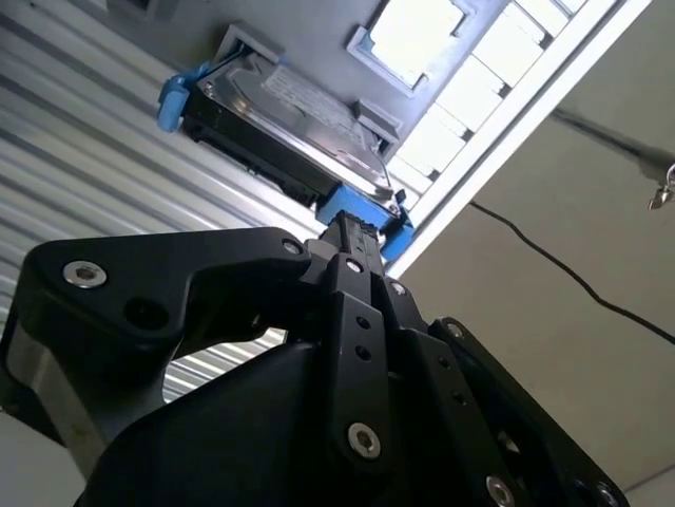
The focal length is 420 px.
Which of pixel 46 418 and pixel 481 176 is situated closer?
pixel 46 418

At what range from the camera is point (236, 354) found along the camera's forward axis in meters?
0.445

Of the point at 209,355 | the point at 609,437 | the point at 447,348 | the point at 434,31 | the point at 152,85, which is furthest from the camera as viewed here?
the point at 609,437

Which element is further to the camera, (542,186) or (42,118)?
(542,186)

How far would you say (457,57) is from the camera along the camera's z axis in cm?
28.2

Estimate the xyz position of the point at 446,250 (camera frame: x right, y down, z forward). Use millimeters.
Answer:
(354, -1, 1332)

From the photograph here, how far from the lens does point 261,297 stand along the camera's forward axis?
0.108 meters

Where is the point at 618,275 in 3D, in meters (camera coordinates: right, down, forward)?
(0.927, 0.078, 1.354)

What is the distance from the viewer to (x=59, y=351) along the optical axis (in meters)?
0.068

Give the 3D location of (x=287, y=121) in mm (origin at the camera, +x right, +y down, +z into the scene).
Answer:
(-20, -55, 177)

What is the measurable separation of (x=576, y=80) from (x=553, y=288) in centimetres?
126.8

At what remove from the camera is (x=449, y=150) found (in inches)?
12.85

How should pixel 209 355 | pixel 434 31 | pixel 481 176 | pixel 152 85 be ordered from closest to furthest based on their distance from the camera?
pixel 434 31 < pixel 152 85 < pixel 481 176 < pixel 209 355

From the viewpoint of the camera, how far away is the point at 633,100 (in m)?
1.003

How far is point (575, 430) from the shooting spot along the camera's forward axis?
6.100ft

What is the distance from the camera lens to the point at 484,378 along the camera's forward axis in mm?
103

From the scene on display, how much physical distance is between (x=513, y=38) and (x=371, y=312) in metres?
0.269

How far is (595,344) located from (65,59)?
70.26 inches

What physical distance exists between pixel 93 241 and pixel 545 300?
1.572 m

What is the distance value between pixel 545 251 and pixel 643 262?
33.9cm

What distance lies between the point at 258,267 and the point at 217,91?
0.316 ft

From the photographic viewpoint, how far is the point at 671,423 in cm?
181.7

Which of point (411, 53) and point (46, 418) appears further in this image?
point (411, 53)
